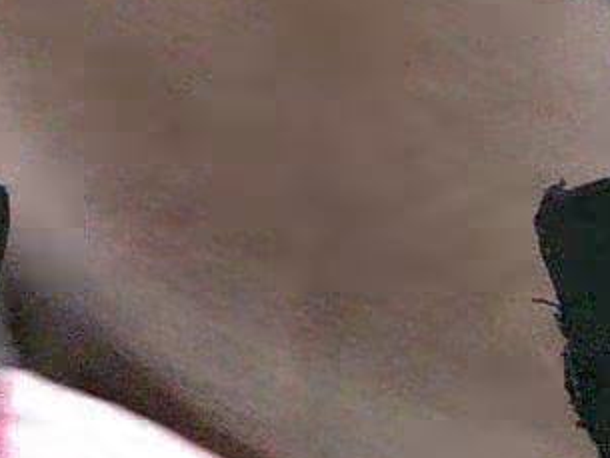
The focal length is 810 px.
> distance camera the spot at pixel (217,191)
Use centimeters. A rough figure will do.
42 cm
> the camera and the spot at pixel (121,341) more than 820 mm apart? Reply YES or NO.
NO
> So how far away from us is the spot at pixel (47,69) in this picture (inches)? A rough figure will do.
18 in
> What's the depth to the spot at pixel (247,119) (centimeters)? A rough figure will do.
45 cm
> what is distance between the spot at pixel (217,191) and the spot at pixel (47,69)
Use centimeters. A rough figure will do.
14 cm
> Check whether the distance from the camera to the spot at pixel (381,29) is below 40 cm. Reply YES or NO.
NO
